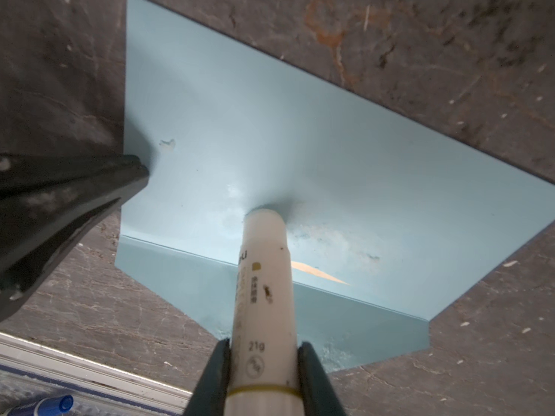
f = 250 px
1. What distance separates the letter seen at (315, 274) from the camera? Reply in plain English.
I'd estimate 6.4 in.
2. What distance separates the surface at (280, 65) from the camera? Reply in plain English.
I'd estimate 3.9 in.
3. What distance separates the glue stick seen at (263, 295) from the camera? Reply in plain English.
I'd estimate 3.8 in.
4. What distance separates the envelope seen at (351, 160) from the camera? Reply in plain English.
I'd estimate 4.7 in.
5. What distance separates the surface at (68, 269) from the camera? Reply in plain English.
I'd estimate 6.3 in.
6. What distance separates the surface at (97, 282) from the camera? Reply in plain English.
I'd estimate 6.6 in.
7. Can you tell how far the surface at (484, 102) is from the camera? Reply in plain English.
Depth: 4.3 in.
